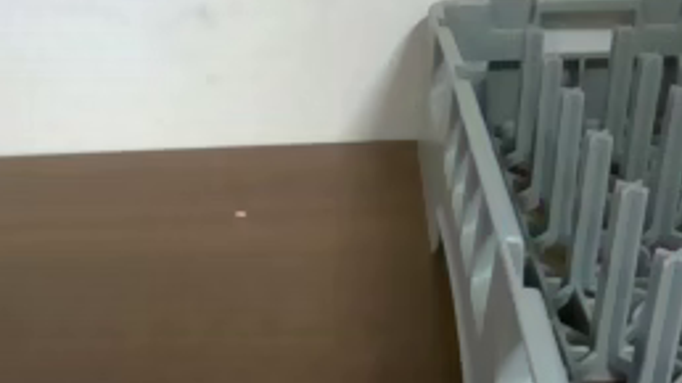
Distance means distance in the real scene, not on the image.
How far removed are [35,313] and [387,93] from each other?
28.7 cm

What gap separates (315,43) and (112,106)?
15.1 cm

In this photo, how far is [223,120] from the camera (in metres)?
0.611

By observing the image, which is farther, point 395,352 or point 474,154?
point 395,352

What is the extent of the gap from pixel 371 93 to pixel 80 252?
0.759 feet

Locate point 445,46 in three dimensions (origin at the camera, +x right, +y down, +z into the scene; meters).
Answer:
(0.054, -0.077, 0.468)

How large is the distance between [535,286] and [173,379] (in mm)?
186

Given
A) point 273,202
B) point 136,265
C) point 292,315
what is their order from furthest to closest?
point 273,202 > point 136,265 > point 292,315

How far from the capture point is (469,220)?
0.339 m

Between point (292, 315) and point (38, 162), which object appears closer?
point (292, 315)

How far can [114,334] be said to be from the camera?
0.417m

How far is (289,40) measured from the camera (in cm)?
58.7

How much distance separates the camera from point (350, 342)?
0.405 meters

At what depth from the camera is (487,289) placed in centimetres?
30.2

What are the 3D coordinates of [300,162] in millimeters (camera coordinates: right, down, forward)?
(-29, -19, 588)

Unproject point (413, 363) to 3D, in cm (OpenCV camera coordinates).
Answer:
(3.2, 7.8, 38.9)

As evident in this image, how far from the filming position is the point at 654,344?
30.5 centimetres

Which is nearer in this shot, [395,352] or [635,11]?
[395,352]

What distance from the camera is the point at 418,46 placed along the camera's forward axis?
591 mm

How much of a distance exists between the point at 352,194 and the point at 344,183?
0.059ft

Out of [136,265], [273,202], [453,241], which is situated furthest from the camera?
[273,202]

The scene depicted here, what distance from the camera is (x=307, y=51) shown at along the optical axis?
590mm
